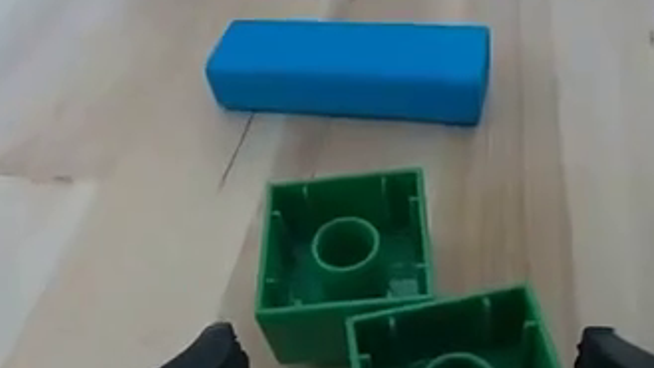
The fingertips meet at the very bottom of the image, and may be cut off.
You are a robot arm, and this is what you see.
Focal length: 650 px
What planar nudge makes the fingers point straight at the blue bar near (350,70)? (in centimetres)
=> 1 to the left, then 4 up
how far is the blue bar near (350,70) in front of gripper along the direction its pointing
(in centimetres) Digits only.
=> 7
